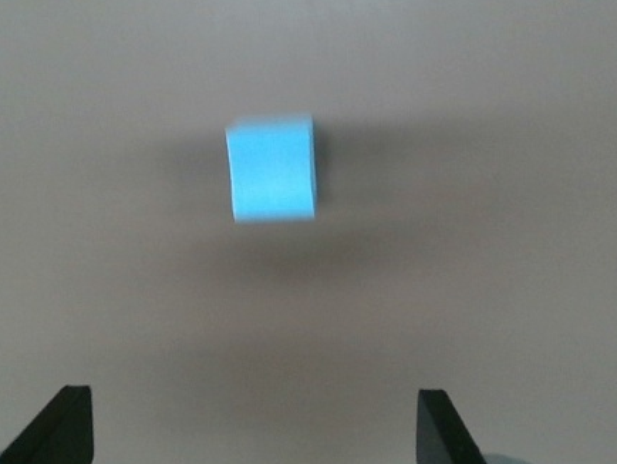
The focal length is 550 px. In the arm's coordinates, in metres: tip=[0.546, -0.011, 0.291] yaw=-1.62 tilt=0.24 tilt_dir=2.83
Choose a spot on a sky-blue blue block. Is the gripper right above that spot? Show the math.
Sky-blue blue block: pixel (269, 150)
Going straight down, the gripper lands at: (297, 175)
Gap right in the picture ≈ -0.019 m
Gap up in the picture ≈ 0.018 m
Picture right, in the arm's axes = (cos(yaw), sin(yaw)) = (cos(-1.62), sin(-1.62)) = (-0.049, -0.999)
Picture up, in the arm's axes = (-sin(yaw), cos(yaw)) = (0.999, -0.049)
Move = gap right * picture right + gap up * picture up = -0.019 * (-0.049, -0.999) + 0.018 * (0.999, -0.049) = (0.019, 0.018) m
Target = tip + move = (0.546, -0.011) + (0.019, 0.018) = (0.565, 0.007) m
Length of the move = sqrt(0.019^2 + 0.018^2) = 0.026 m
Lined up (within 0.02 m)? 0.026 >= 0.02, so no
